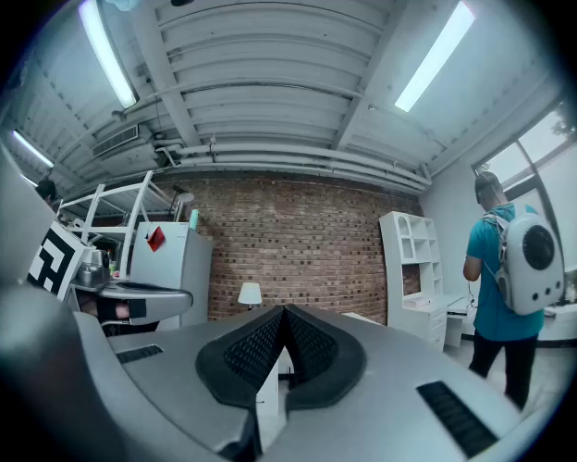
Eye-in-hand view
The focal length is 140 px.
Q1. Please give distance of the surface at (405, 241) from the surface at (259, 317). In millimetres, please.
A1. 1887 millimetres

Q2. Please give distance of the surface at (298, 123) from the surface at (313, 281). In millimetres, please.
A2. 1823 millimetres

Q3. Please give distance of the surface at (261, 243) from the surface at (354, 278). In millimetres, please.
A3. 1132 millimetres

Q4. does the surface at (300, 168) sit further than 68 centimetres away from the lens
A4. Yep

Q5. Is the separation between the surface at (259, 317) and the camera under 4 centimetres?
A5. Nope

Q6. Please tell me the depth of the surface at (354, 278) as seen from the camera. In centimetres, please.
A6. 147 centimetres

